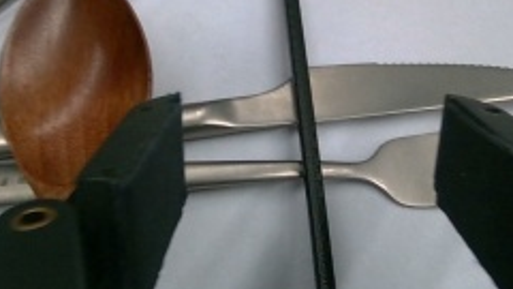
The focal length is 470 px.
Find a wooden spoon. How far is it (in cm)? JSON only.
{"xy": [73, 71], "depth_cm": 13.5}
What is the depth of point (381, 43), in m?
0.169
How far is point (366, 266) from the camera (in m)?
0.128
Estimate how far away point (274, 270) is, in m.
0.126
